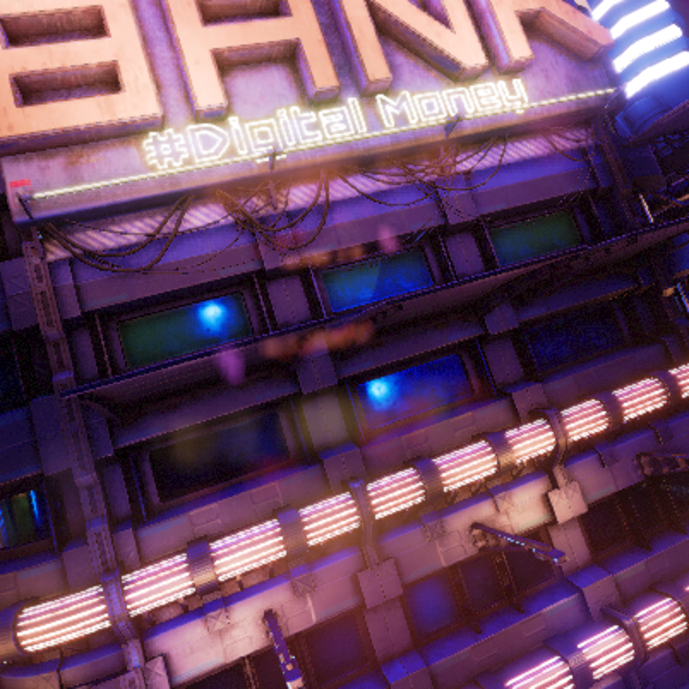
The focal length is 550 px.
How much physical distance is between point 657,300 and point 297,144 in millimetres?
10918

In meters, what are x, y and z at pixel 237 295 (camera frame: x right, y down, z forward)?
(-2.65, -1.26, 13.28)

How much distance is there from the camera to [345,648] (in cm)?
1288

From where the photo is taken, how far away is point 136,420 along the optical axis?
1159cm

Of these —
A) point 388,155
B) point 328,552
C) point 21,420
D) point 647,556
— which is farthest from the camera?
point 647,556

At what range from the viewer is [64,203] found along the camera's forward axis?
10.8 metres

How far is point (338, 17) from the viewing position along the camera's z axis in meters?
12.7

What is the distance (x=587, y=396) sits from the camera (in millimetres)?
14150

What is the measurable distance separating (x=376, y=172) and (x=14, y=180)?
26.4ft

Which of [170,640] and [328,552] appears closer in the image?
[170,640]

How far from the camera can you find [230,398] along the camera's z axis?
1221cm

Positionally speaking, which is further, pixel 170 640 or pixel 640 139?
pixel 640 139

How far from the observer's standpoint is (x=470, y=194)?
47.9 ft

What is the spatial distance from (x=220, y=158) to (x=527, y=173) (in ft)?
28.1

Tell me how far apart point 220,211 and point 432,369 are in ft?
21.8

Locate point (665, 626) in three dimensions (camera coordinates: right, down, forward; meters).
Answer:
(7.12, 6.18, 13.25)

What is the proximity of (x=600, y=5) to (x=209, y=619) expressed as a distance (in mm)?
56669

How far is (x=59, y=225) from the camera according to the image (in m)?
11.3

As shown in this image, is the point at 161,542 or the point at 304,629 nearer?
the point at 161,542

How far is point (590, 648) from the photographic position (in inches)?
504

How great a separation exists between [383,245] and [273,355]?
178 inches

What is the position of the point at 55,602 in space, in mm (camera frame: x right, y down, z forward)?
(-5361, 4698, 10403)

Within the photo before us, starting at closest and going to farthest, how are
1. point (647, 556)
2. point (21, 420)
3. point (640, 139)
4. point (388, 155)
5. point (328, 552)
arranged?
point (21, 420), point (328, 552), point (388, 155), point (647, 556), point (640, 139)
